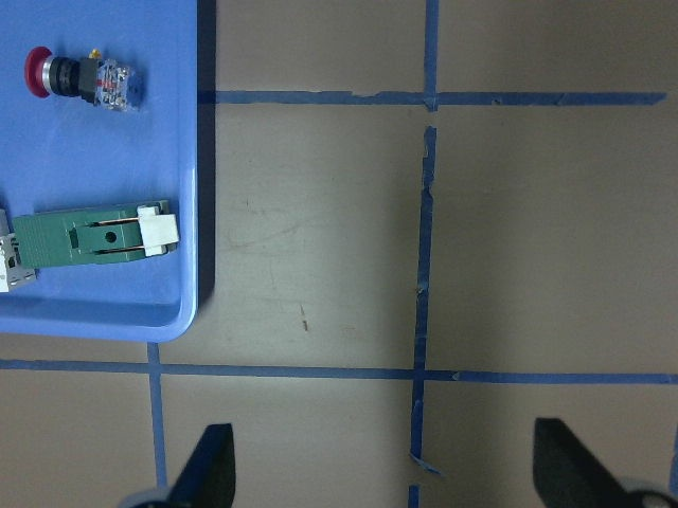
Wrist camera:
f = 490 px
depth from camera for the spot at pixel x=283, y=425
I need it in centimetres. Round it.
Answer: Looks like 45 centimetres.
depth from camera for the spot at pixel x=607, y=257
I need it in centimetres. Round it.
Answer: Looks like 41 centimetres.
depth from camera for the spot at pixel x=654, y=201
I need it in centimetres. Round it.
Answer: Looks like 40 centimetres.
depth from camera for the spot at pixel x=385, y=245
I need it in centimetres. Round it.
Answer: Looks like 41 centimetres.
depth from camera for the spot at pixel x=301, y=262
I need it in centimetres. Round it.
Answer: Looks like 42 centimetres.
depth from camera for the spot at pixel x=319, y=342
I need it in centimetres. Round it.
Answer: Looks like 43 centimetres.
